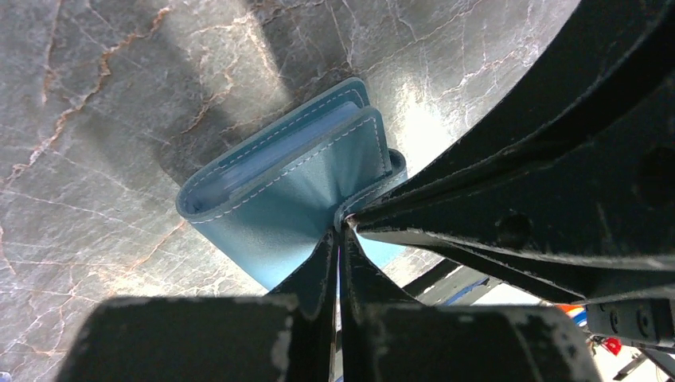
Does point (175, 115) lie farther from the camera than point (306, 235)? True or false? False.
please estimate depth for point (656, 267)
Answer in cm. Approximately 4.5 cm.
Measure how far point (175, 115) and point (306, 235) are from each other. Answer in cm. Close to 6.5 cm.
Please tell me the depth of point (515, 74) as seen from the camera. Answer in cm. Depth: 17.0 cm.
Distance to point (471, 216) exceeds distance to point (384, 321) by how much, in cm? 5.4 cm, approximately.
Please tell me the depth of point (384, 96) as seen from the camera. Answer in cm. 13.8 cm from the camera.
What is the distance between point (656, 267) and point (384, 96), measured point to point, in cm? Estimated: 10.7 cm.
